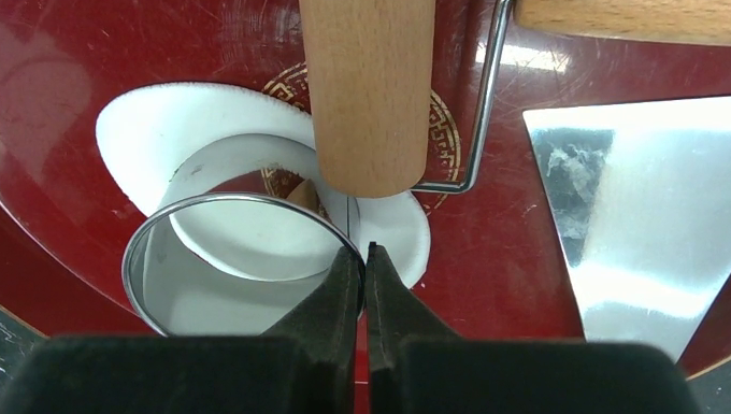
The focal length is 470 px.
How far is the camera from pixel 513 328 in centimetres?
20.1

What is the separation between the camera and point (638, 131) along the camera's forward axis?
0.134 m

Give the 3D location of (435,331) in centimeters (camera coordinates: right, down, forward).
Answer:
(1.2, 2.2, 8.2)

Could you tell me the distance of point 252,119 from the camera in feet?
0.467

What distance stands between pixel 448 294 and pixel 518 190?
5.8 centimetres

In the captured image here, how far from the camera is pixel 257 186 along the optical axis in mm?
126

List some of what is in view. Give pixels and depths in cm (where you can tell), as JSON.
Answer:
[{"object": "dough", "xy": [144, 131], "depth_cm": 15.0}, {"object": "wooden rolling pin", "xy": [364, 51], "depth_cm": 9.6}, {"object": "red plate", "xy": [42, 29], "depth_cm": 13.2}, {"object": "small metal ring", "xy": [144, 266]}, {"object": "metal scraper blade", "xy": [665, 190], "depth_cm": 14.6}]

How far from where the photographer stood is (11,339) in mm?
251

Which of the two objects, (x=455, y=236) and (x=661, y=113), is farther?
(x=455, y=236)

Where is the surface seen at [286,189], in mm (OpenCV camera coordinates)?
(-22, -5, 128)

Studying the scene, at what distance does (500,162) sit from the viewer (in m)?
0.147

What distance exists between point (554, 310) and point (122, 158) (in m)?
0.174

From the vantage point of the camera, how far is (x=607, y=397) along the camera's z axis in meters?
0.032

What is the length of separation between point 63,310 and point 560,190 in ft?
0.667

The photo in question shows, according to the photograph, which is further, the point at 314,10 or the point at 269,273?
the point at 269,273

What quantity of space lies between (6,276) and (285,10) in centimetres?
15.5

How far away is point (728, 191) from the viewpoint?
14.4 centimetres

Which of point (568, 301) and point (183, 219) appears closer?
point (183, 219)
